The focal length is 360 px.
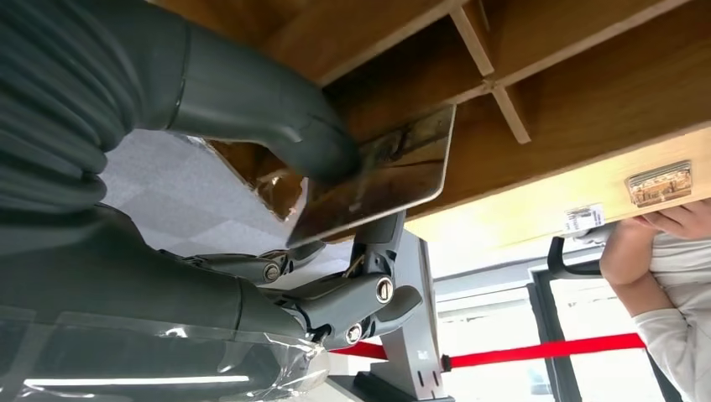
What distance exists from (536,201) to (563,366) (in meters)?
3.30

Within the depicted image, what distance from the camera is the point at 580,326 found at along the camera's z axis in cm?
333.8

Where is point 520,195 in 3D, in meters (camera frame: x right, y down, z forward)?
(0.202, -0.006, 0.440)

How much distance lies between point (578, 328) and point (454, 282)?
3.908 feet

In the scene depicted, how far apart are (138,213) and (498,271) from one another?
299.2cm

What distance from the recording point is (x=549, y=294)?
3.31 meters

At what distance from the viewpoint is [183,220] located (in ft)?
7.16

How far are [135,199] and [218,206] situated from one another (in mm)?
429

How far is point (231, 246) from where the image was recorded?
2.58m

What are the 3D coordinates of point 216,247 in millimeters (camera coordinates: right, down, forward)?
(-1001, 339, 2587)

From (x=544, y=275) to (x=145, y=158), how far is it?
3.33m

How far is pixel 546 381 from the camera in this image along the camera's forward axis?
10.387 feet

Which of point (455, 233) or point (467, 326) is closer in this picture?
point (455, 233)

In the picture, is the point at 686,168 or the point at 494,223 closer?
the point at 686,168

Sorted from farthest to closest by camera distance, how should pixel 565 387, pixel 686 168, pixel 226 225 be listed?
pixel 565 387
pixel 226 225
pixel 686 168

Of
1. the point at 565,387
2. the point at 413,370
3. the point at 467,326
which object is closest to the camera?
the point at 413,370

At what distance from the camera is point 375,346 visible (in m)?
1.23

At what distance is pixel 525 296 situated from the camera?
360.5cm

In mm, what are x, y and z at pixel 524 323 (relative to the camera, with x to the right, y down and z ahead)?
(1697, 1234, 3599)

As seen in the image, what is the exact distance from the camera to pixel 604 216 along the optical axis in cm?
49.5

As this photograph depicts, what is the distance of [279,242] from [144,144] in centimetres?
119.9

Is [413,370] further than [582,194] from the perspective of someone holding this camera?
Yes

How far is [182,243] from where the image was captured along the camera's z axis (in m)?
2.50
